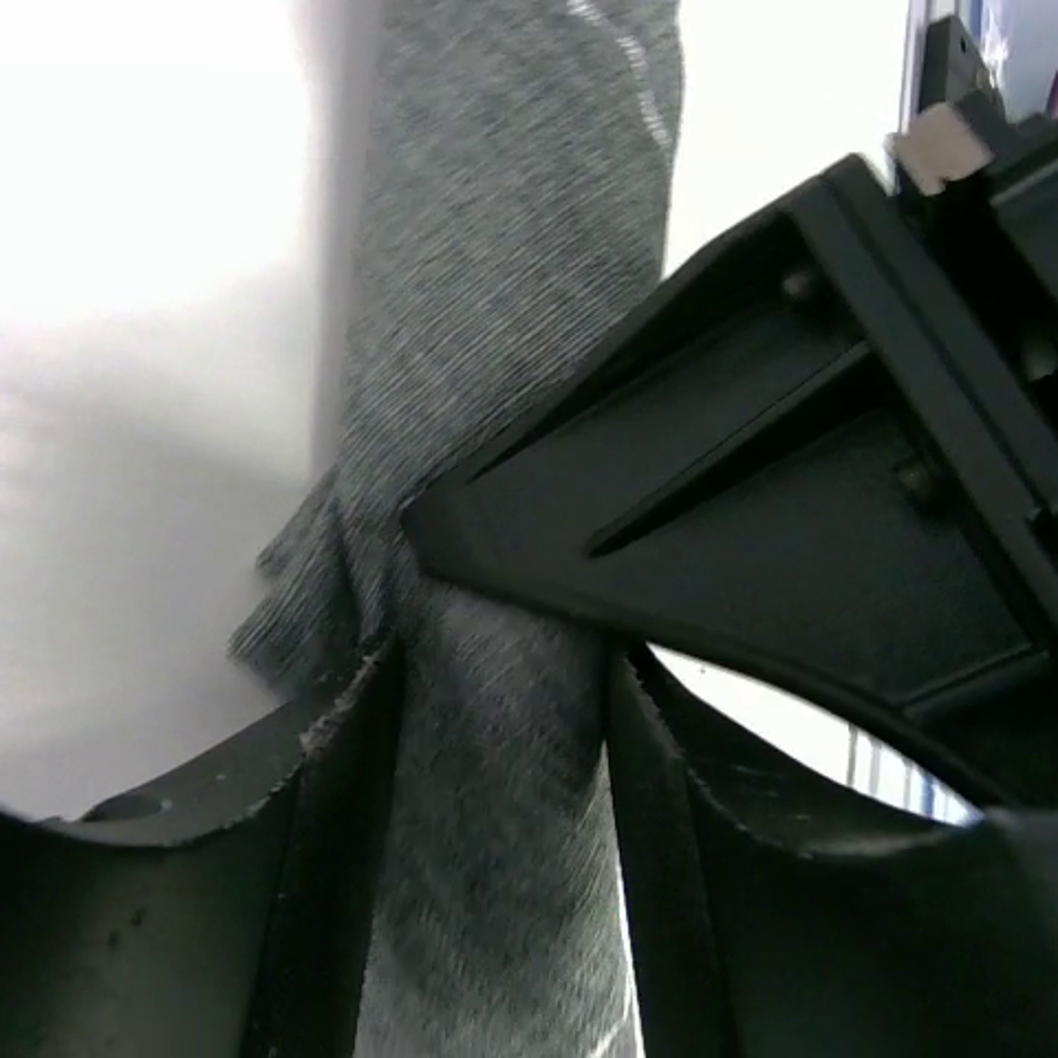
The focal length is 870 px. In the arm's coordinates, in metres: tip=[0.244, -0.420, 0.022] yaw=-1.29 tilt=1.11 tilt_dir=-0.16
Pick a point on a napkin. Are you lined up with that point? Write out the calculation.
Napkin: pixel (483, 298)
Spot straight below the gripper: (489, 640)
Error right in the picture ≈ -0.006 m
Error up in the picture ≈ 0.057 m
Picture right, in the arm's axes = (cos(yaw), sin(yaw)) = (cos(-1.29), sin(-1.29)) = (0.277, -0.961)
Picture up, in the arm's axes = (-sin(yaw), cos(yaw)) = (0.961, 0.277)
Move = error right × picture right + error up × picture up = -0.006 × (0.277, -0.961) + 0.057 × (0.961, 0.277) = (0.053, 0.022) m
New position = tip + move = (0.244, -0.420) + (0.053, 0.022) = (0.297, -0.398) m
Length of the move = √(0.053² + 0.022²) = 0.057 m
Lined up (within 0.02 m)? 0.057 ≥ 0.02, so no
